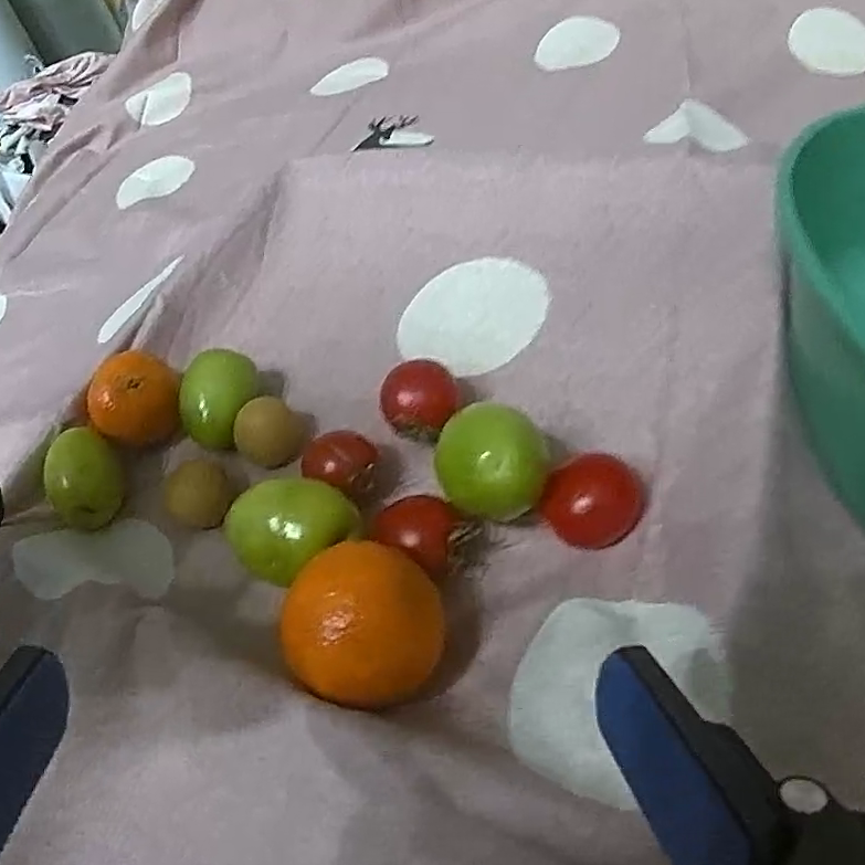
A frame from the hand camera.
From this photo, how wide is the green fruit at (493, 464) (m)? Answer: 0.034m
